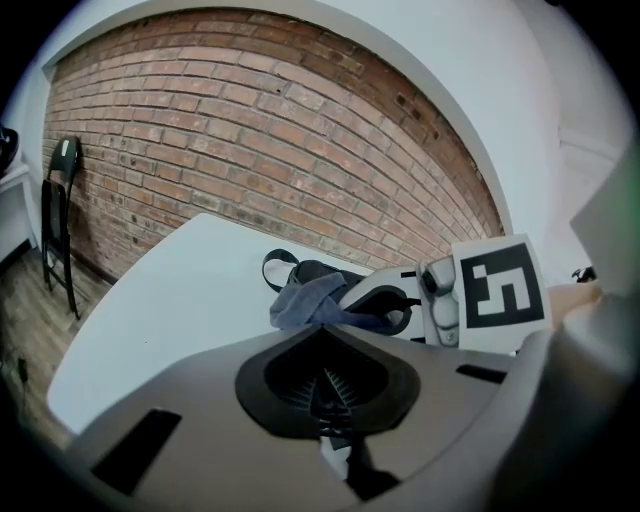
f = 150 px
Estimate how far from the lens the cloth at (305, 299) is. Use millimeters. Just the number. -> 151
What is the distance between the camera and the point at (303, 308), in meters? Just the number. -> 0.146
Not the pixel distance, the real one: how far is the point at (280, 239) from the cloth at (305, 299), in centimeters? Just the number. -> 42.2
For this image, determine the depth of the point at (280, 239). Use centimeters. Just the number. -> 54.1
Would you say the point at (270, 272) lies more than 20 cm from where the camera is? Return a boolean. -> true
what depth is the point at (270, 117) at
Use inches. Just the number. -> 13.3
